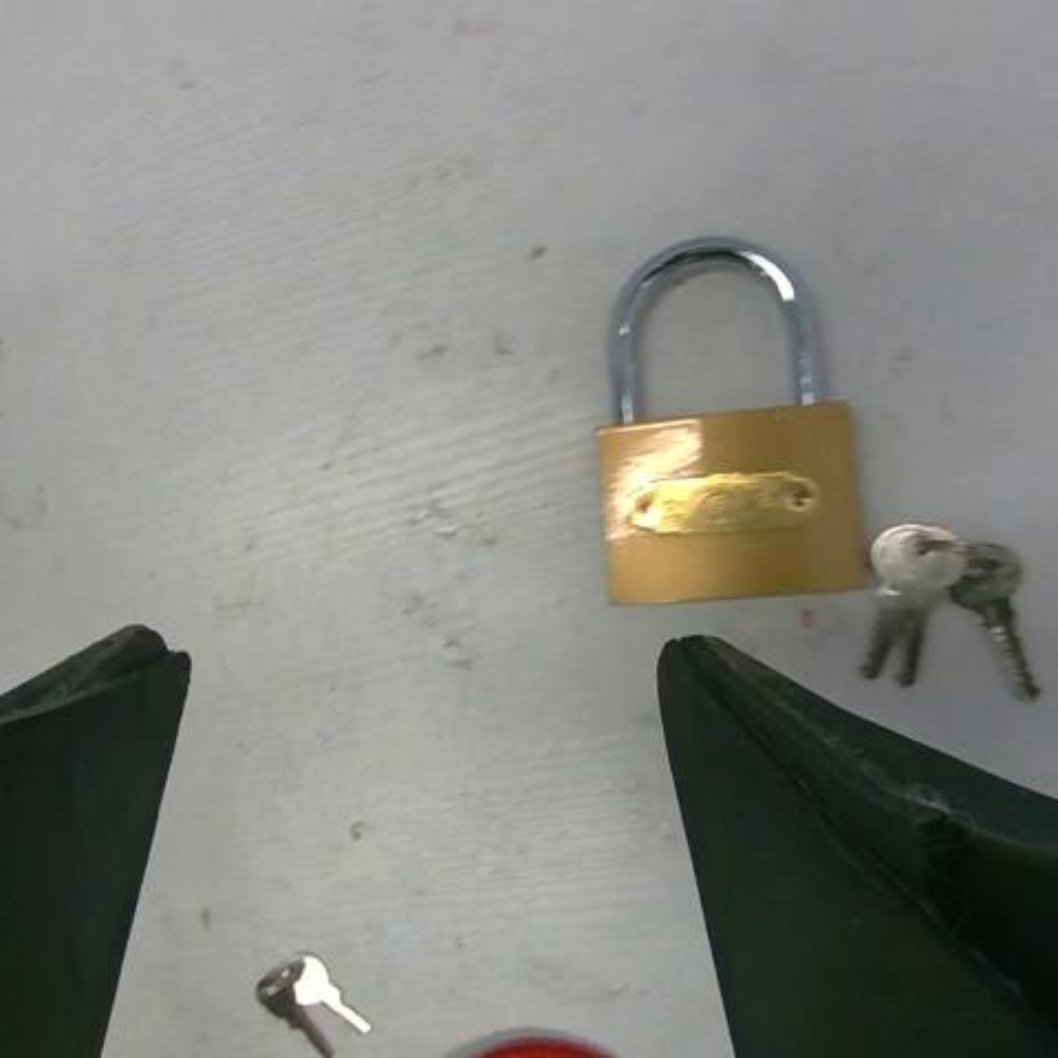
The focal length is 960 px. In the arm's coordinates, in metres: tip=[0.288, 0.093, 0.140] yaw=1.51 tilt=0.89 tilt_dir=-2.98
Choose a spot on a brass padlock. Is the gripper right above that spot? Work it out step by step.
Brass padlock: at (730, 486)
Going straight down, the gripper lands at: (545, 584)
Gap right in the image: about 0.052 m
Gap up in the image: about 0.028 m
Image right, in the arm's axes = (cos(yaw), sin(yaw)) = (cos(1.51), sin(1.51)) = (0.061, 0.998)
Image up, in the arm's axes = (-sin(yaw), cos(yaw)) = (-0.998, 0.061)
Move = gap right * image right + gap up * image up = 0.052 * (0.061, 0.998) + 0.028 * (-0.998, 0.061) = (-0.025, 0.054) m
New position = tip + move = (0.288, 0.093) + (-0.025, 0.054) = (0.263, 0.147) m
Length of the move = sqrt((-0.025)^2 + 0.054^2) = 0.060 m
Lined up (within 0.02 m)? 0.060 >= 0.02, so no
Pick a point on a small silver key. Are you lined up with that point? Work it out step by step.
Small silver key: at (988, 583)
Going straight down, the gripper lands at: (545, 584)
Gap right in the image: about 0.119 m
Gap up in the image: about 0.002 m
Image right, in the arm's axes = (cos(yaw), sin(yaw)) = (cos(1.51), sin(1.51)) = (0.061, 0.998)
Image up, in the arm's axes = (-sin(yaw), cos(yaw)) = (-0.998, 0.061)
Move = gap right * image right + gap up * image up = 0.119 * (0.061, 0.998) + 0.002 * (-0.998, 0.061) = (0.005, 0.119) m
New position = tip + move = (0.288, 0.093) + (0.005, 0.119) = (0.293, 0.212) m
Length of the move = sqrt(0.005^2 + 0.119^2) = 0.119 m
Lined up (within 0.02 m)? 0.119 >= 0.02, so no
